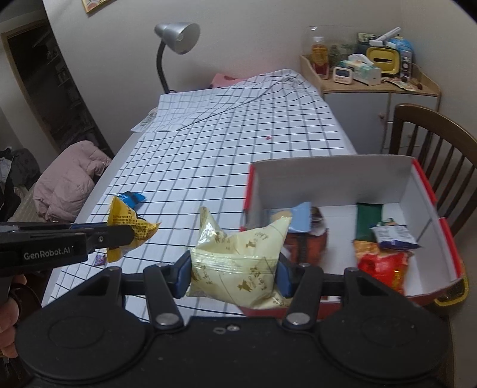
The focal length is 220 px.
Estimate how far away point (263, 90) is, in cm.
78.0
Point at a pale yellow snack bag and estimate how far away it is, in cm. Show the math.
Pixel: (234, 268)
Edge pixels: (190, 253), (276, 263)
Apparent span = √((276 − 190)² + (263 − 253)²) = 87 px
Physical span ≈ 4.9 cm
Distance from the camera = focal length × physical span ÷ apparent span = 220 × 4.9 ÷ 87 = 12.4 cm
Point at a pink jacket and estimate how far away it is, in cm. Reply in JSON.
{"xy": [62, 190], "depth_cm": 90.6}
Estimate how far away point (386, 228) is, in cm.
25.9
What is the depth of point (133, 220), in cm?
18.6
